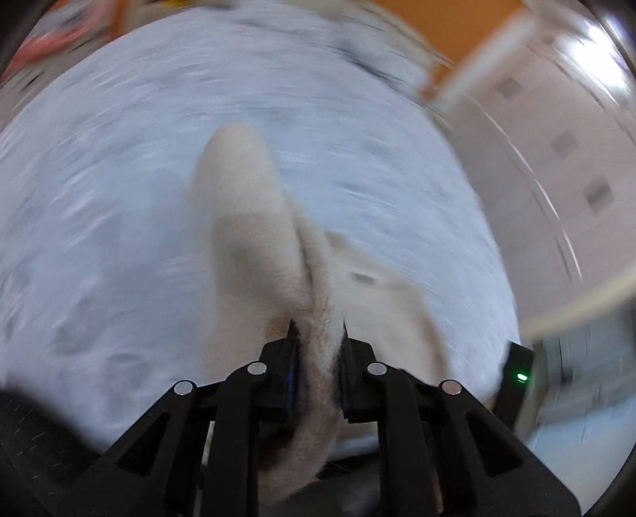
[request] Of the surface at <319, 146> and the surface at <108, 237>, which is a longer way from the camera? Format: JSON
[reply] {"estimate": "surface at <319, 146>"}
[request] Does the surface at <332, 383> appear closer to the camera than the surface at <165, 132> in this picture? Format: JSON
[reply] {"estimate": true}
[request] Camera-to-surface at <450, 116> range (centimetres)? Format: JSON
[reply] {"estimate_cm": 206.3}
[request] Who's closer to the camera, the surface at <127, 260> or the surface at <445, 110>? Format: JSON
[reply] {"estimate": "surface at <127, 260>"}
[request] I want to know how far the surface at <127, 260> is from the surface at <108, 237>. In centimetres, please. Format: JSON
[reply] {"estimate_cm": 4.8}
